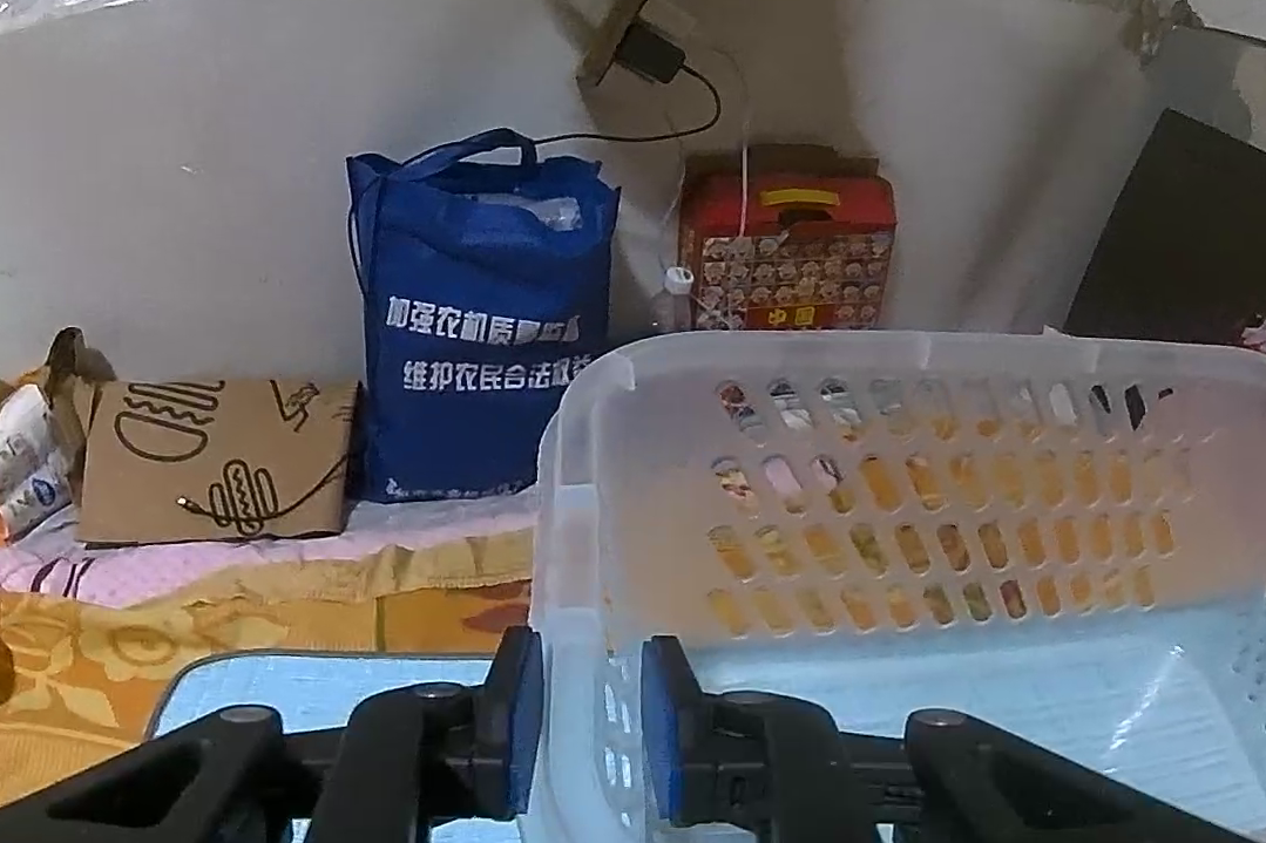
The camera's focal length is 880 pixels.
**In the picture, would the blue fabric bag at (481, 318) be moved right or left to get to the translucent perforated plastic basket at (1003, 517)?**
Right.

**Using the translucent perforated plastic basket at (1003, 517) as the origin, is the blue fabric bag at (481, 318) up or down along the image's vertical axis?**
Up.

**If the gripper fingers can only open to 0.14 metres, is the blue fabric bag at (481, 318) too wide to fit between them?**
Yes.

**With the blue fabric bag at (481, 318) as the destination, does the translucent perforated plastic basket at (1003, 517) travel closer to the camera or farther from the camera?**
Farther.

